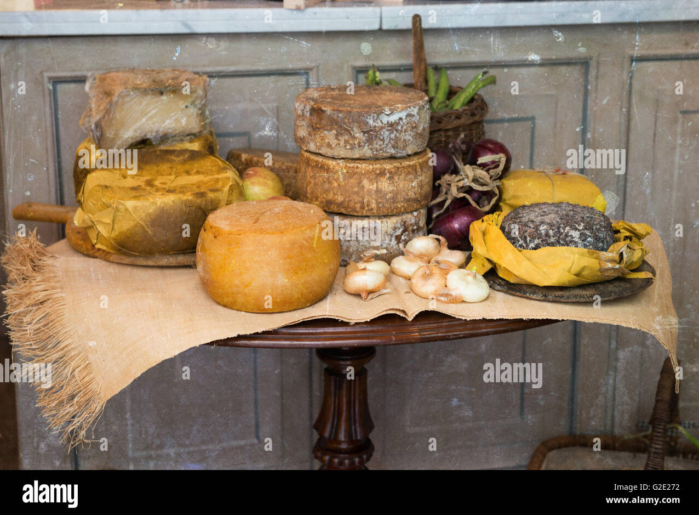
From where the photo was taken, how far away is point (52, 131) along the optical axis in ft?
5.79

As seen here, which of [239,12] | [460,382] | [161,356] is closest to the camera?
[161,356]

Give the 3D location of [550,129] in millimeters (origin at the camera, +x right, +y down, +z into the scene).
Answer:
(544, -346, 2026)

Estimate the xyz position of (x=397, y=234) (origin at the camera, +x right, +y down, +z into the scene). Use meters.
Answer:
(0.09, -0.04, 1.42)

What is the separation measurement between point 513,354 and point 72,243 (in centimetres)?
128

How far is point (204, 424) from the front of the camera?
2064mm

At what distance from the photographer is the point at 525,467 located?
7.34 ft

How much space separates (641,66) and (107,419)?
1704 millimetres

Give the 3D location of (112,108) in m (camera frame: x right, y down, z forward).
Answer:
(-0.48, -0.30, 1.50)

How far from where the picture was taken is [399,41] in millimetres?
1897

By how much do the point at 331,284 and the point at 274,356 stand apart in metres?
0.83

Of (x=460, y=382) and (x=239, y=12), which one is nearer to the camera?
(x=239, y=12)

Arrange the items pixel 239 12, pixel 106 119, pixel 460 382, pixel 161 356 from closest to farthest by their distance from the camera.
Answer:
pixel 161 356
pixel 106 119
pixel 239 12
pixel 460 382

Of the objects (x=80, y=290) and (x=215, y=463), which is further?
(x=215, y=463)

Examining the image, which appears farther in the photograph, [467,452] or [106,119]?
[467,452]

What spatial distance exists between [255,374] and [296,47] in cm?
88

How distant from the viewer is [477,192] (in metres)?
1.55

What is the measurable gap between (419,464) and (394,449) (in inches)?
3.7

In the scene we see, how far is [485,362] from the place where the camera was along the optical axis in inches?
85.8

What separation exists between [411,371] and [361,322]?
0.94 m

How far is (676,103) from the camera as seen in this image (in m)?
2.03

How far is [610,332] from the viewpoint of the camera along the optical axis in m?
2.21

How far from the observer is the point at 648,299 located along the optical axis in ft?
4.33
